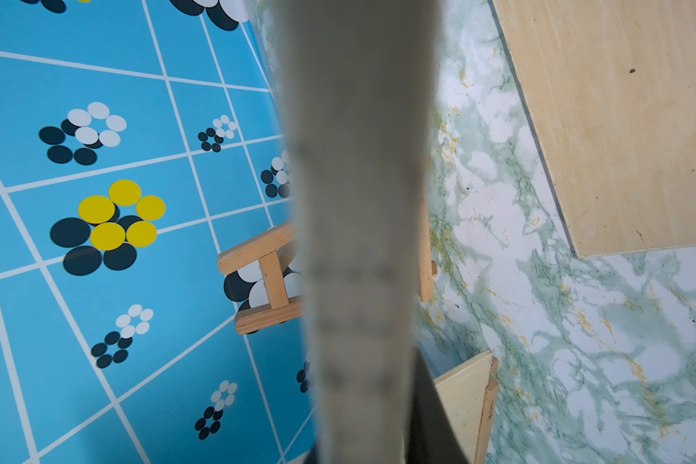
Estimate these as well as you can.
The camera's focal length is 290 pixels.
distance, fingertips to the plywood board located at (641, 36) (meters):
0.324
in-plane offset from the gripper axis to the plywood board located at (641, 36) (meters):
0.224 right; 0.089 up
